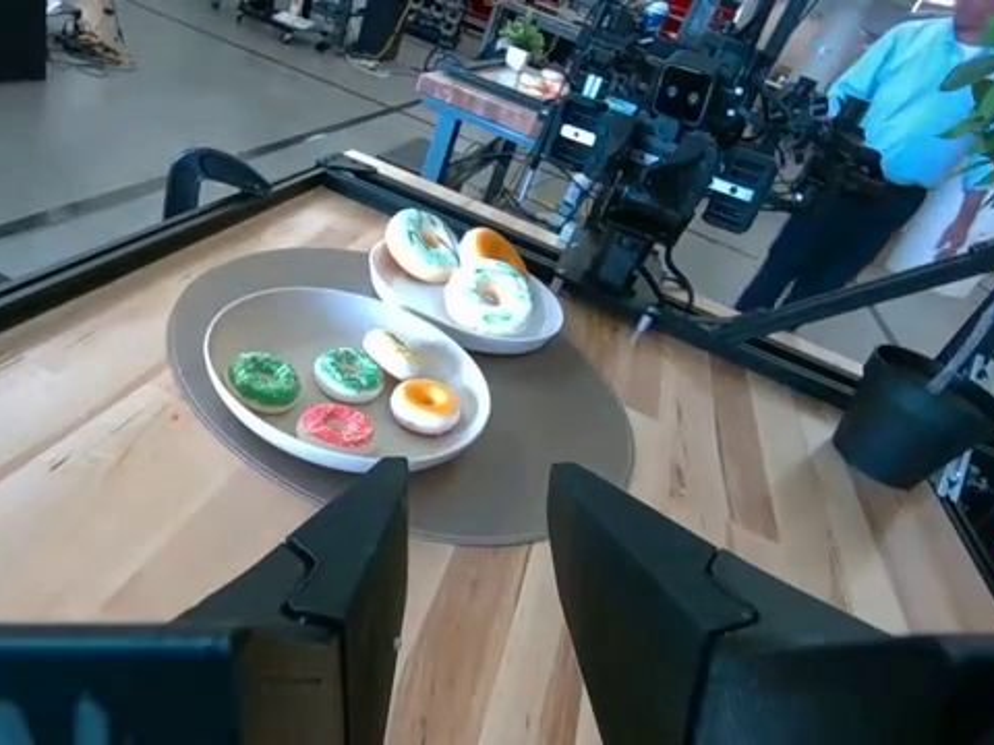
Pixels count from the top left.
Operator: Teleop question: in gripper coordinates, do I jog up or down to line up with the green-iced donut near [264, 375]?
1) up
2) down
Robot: 2
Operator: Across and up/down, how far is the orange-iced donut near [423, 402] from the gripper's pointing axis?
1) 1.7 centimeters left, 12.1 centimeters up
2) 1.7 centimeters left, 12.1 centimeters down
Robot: 2
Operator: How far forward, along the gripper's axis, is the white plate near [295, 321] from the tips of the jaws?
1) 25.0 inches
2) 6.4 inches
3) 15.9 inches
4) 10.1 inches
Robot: 3
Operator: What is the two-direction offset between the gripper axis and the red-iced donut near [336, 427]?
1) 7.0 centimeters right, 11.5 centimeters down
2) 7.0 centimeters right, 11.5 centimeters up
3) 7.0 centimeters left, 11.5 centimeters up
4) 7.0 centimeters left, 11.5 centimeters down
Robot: 4
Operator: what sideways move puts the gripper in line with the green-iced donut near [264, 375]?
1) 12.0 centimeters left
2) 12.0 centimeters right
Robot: 1
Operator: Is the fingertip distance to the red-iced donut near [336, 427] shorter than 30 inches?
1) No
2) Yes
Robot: 2
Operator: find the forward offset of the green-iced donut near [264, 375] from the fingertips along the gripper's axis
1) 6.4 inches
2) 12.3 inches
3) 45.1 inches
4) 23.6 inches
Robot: 2
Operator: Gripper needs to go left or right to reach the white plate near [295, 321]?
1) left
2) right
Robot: 1
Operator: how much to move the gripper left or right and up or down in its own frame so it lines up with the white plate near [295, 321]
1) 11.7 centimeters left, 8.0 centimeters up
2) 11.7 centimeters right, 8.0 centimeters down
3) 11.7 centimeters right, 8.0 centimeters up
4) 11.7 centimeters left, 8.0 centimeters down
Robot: 4
